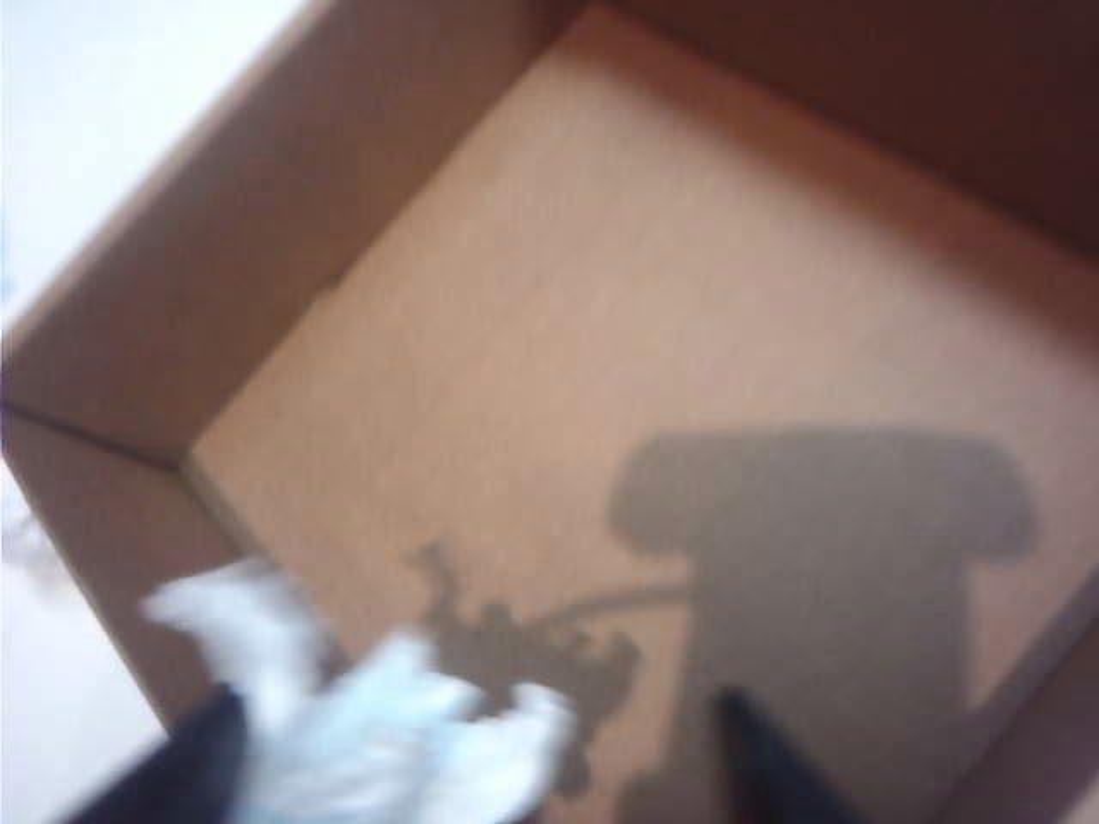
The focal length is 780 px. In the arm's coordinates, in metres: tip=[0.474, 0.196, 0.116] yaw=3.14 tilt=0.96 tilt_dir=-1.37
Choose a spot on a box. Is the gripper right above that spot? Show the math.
Box: pixel (639, 344)
Going straight down, the gripper lands at: (621, 721)
Gap right in the picture ≈ 0.007 m
Gap up in the picture ≈ 0.086 m
Picture right, in the arm's axes = (cos(yaw), sin(yaw)) = (cos(3.14), sin(3.14)) = (-1.000, 0.002)
Picture up, in the arm's axes = (-sin(yaw), cos(yaw)) = (-0.002, -1.000)
Move = gap right * picture right + gap up * picture up = 0.007 * (-1.000, 0.002) + 0.086 * (-0.002, -1.000) = (-0.007, -0.086) m
Target = tip + move = (0.474, 0.196) + (-0.007, -0.086) = (0.467, 0.110) m
Distance to move = sqrt((-0.007)^2 + (-0.086)^2) = 0.086 m
Lined up (within 0.02 m)? 0.086 >= 0.02, so no
